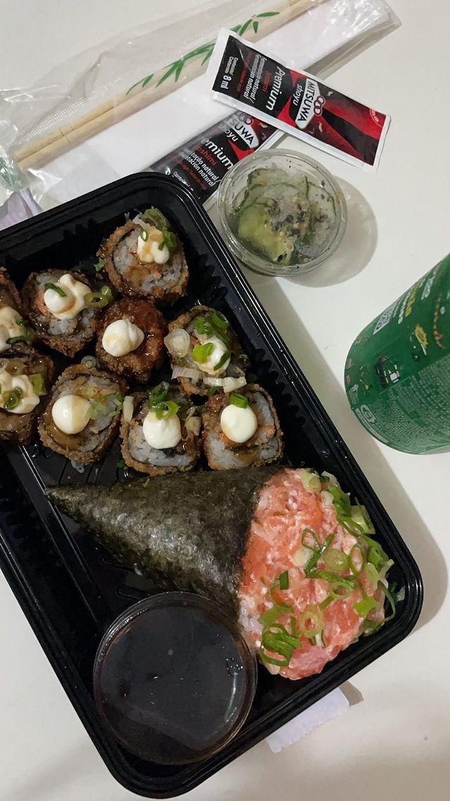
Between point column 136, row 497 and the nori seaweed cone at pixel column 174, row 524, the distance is 0.022 m.
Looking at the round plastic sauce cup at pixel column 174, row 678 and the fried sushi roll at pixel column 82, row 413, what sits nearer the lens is the round plastic sauce cup.
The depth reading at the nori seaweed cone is 0.286 m.
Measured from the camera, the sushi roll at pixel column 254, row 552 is 0.282 m away.
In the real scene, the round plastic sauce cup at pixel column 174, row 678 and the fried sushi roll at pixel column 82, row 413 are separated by 0.117 m, point to point.
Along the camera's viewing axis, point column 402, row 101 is 0.356 m out.
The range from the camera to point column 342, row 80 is 0.355 m.
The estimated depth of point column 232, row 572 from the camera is 0.280 m.
